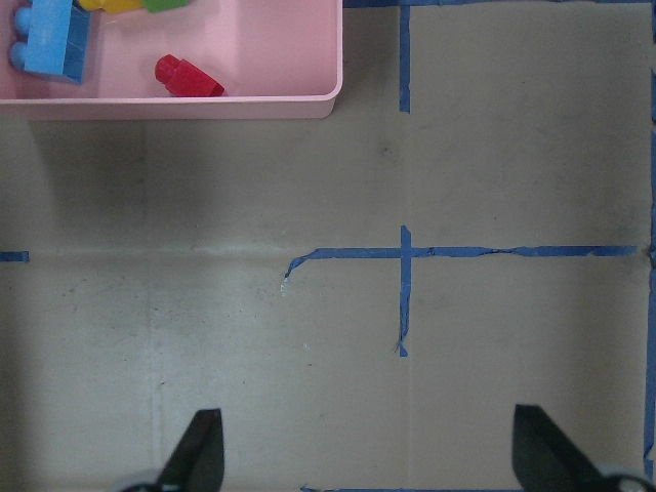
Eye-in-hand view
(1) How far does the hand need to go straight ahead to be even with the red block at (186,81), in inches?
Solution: 11.4 in
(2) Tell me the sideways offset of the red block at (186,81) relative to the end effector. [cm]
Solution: Left: 14.2 cm
